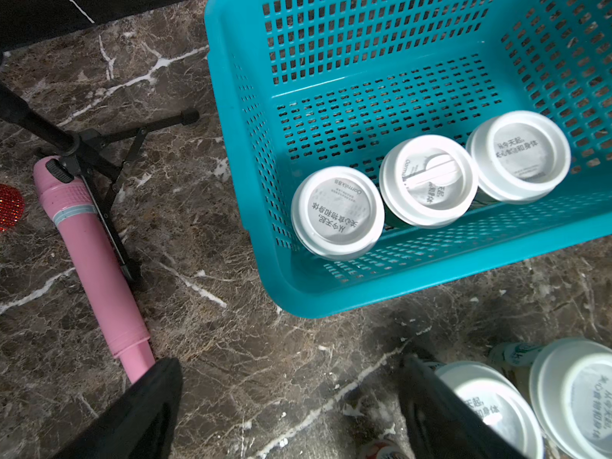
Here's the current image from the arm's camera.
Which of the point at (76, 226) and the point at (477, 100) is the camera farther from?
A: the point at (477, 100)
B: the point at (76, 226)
A
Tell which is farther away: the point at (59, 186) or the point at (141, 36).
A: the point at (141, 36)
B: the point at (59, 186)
A
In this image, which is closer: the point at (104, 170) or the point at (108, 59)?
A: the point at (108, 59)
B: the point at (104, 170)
B
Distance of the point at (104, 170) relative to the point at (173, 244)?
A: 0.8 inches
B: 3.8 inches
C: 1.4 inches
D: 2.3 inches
B
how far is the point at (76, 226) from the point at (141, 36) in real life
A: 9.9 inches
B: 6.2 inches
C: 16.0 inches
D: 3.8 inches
A
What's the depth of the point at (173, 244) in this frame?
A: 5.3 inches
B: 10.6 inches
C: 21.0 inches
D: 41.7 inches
B
